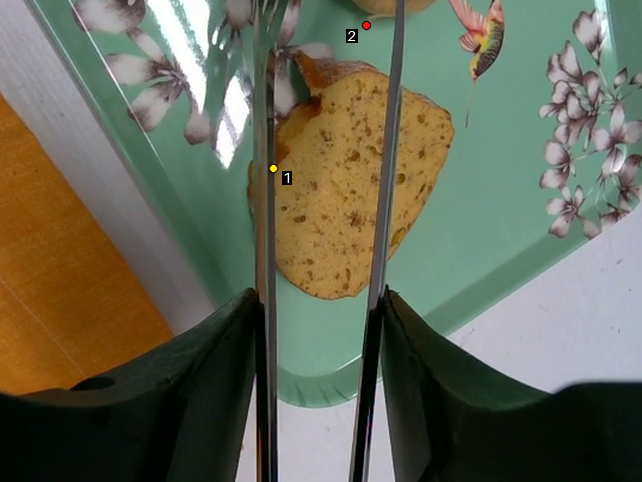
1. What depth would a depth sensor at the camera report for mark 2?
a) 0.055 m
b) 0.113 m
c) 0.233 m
c)
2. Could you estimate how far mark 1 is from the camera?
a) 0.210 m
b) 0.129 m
a)
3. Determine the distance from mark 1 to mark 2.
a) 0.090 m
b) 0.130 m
a)
